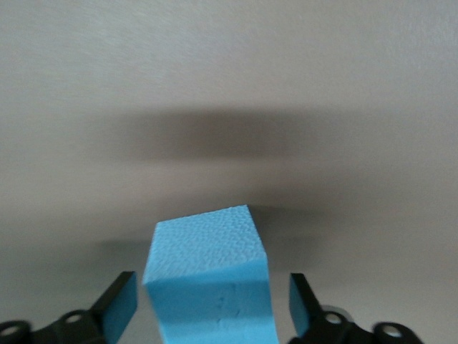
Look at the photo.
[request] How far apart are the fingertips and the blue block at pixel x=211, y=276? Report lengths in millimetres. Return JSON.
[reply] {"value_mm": 41}
